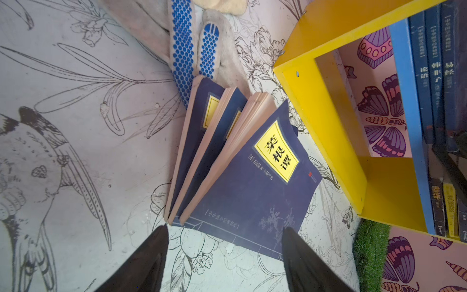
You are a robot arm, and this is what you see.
Is 2 inches more than the distance from the fingertips to the navy book at 256,200? no
Left or right: which way must the jaws travel to line up with the blue book at 417,19? right
How far ahead along the tool axis is the blue book at 417,19 from the TCP? In inches, please. Roughly is fine. 5 inches
